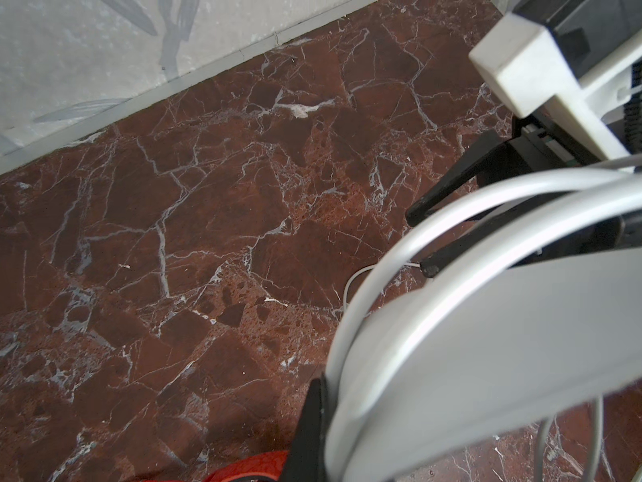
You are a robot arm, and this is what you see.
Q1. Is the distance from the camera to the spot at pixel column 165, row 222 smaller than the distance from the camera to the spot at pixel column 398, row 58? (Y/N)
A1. Y

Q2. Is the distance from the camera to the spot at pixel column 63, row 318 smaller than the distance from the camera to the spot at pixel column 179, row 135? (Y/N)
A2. Y

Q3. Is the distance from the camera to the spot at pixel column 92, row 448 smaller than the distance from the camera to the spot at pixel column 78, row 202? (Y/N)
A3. Y

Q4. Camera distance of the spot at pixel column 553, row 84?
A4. around 11 cm

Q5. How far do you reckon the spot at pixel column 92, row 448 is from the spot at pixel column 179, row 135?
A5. around 32 cm

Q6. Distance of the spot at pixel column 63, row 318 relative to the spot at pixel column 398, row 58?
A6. around 54 cm

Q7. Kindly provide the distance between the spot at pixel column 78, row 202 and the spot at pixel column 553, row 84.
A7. around 42 cm

